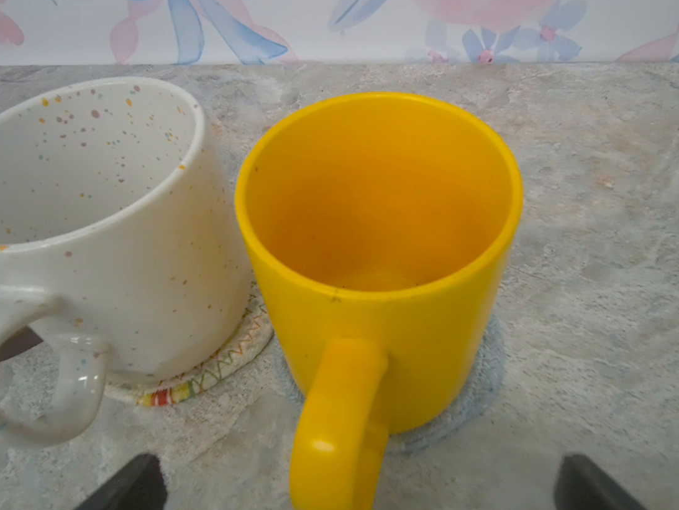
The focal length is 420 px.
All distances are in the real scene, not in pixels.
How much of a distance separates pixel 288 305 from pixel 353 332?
0.061 feet

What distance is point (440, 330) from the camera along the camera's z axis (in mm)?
106

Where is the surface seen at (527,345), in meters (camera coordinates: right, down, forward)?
(0.089, 0.040, 0.196)

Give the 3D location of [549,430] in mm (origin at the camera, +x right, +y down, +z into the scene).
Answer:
(87, 68, 172)

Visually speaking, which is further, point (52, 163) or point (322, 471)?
point (52, 163)

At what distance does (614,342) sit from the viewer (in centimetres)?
19.3

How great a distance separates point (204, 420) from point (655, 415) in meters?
0.19

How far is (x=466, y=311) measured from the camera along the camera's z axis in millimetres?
107

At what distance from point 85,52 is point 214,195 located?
41.8cm

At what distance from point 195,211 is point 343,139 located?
57mm

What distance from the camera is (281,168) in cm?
14.1

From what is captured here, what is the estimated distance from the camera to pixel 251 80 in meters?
0.38

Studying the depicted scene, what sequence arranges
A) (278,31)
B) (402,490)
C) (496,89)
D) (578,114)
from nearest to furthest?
(402,490)
(578,114)
(496,89)
(278,31)

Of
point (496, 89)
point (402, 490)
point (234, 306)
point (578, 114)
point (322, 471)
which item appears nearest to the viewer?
point (322, 471)

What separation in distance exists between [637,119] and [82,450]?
38.9cm

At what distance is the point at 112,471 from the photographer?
0.593 ft

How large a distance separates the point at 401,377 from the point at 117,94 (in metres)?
0.16

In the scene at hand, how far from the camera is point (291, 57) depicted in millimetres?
430

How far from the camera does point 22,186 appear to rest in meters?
0.17

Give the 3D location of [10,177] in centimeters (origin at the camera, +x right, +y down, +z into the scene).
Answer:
(-12.8, -2.9, 16.9)

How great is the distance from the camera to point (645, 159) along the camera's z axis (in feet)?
0.89

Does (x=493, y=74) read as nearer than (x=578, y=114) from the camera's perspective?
No

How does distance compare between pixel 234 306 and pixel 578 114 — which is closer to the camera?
pixel 234 306
